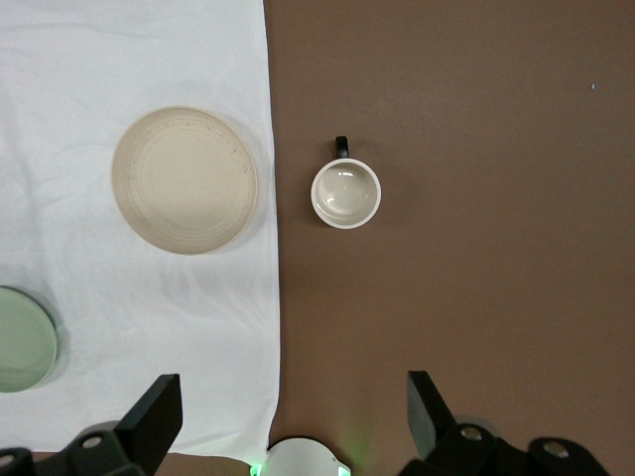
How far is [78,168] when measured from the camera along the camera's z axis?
0.61 metres

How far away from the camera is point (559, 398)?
663 mm

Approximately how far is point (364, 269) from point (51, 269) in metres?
0.53

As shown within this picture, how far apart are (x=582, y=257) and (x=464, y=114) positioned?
0.30m

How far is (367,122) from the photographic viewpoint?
58.1 centimetres

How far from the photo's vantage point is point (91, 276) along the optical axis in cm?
64.1

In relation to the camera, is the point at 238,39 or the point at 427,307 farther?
the point at 427,307

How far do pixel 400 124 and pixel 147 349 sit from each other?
1.856ft

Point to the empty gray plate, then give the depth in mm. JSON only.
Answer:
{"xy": [186, 178], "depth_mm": 600}

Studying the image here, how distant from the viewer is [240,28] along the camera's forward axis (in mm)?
555

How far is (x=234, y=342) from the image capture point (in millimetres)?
657

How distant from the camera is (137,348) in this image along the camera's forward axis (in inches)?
26.21

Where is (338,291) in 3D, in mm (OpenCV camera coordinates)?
(31, 85, 638)

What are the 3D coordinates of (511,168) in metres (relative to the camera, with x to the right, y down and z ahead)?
(0.294, -0.110, 0.586)

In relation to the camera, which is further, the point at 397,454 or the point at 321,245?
the point at 397,454

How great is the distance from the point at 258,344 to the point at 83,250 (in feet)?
1.08

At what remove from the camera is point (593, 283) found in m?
0.62

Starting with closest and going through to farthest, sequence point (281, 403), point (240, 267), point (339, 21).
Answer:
1. point (339, 21)
2. point (240, 267)
3. point (281, 403)
